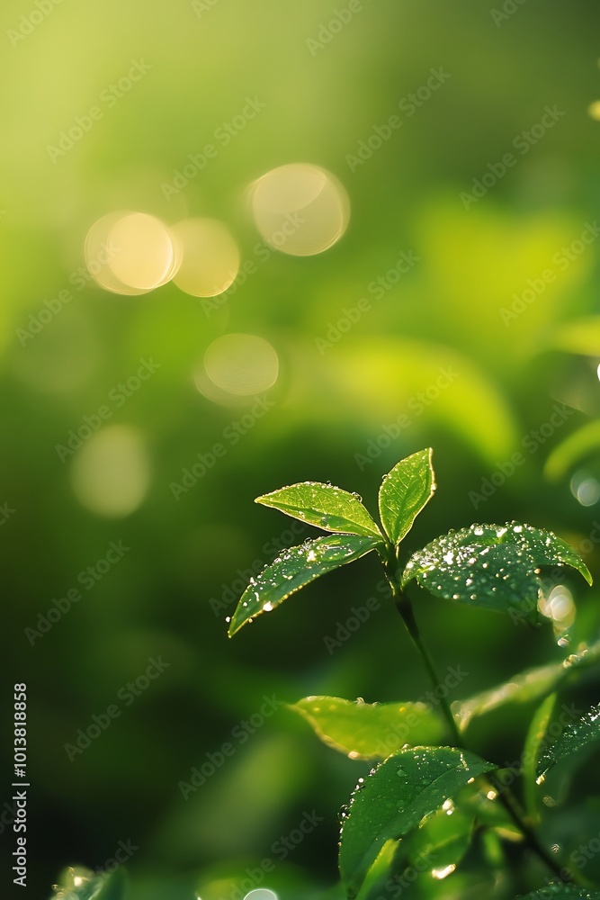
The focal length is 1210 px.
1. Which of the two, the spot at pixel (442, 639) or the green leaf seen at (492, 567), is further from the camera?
spot at pixel (442, 639)
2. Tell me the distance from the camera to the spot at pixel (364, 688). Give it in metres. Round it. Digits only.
0.40
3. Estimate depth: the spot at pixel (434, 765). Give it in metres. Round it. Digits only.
0.26
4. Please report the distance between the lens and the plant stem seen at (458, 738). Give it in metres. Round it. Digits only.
0.28
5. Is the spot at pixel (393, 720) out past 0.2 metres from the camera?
yes
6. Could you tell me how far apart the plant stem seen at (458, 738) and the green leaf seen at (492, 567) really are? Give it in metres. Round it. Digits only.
0.05
